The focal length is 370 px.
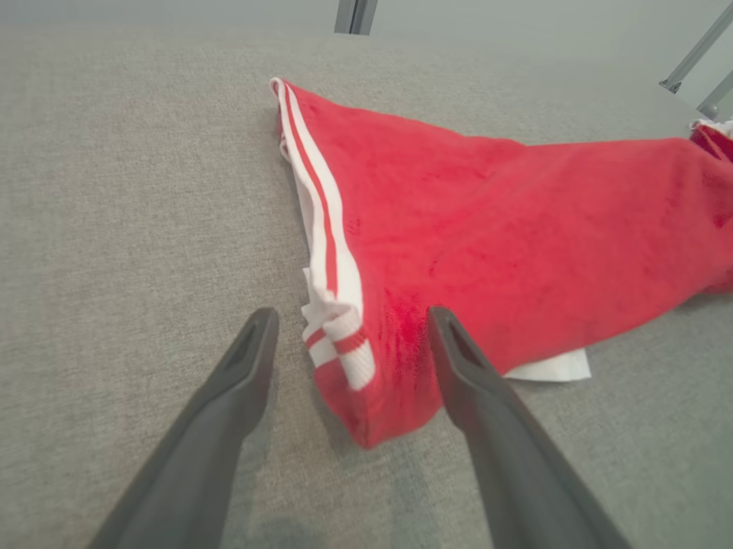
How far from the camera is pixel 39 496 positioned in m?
0.095

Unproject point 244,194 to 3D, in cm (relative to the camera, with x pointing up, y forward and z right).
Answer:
(3.8, 17.6, -5.7)

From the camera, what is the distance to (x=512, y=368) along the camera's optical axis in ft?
0.471

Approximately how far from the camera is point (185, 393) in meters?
0.119

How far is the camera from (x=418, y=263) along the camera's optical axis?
145 millimetres

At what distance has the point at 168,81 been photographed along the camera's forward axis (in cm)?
22.4

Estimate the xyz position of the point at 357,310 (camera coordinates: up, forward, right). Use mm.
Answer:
(-10, 105, -2)

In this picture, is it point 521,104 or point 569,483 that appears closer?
point 569,483

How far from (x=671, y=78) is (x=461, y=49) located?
1.044 metres

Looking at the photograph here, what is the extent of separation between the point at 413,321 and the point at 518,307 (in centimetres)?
4.6

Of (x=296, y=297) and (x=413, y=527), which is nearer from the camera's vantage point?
(x=413, y=527)

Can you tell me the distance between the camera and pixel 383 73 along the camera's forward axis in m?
0.300

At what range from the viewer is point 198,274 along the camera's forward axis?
0.145 meters

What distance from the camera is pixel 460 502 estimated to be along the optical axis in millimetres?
127

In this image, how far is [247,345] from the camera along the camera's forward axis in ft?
0.289

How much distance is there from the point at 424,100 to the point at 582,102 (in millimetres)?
198

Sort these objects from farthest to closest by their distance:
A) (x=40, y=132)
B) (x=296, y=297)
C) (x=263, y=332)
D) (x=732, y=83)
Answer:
(x=732, y=83), (x=40, y=132), (x=296, y=297), (x=263, y=332)

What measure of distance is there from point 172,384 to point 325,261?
0.214 feet

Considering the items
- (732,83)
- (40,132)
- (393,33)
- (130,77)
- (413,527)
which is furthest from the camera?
(732,83)

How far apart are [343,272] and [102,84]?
0.659ft

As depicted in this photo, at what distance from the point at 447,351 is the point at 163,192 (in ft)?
0.478

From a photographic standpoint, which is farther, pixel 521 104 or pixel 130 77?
pixel 521 104

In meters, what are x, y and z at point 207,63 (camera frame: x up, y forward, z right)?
(0.141, 0.250, -0.106)
